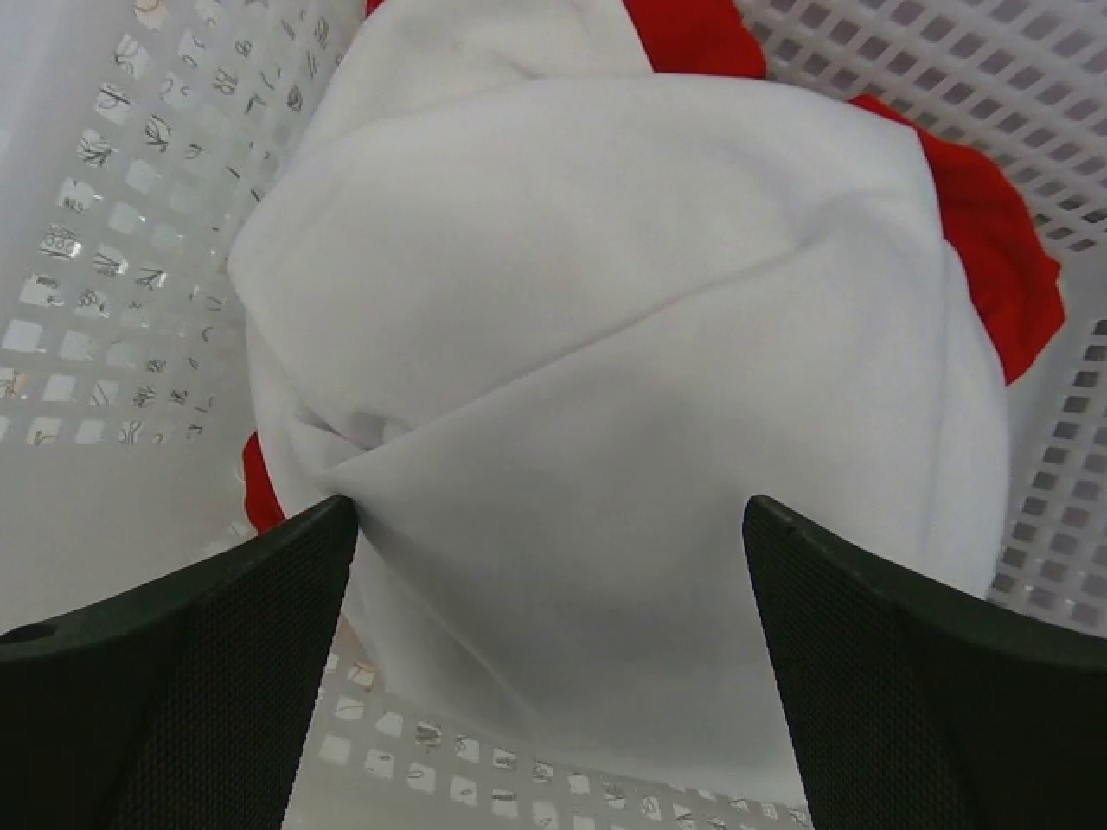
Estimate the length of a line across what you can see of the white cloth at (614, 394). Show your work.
Physical span ≈ 21.2 cm
Opposite edges: (244, 230), (993, 563)
Span in pixels = sqrt((993 - 244)^2 + (563 - 230)^2) = 820 px
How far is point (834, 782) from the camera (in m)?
0.101
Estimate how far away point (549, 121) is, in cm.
15.5
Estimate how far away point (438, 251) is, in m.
0.149
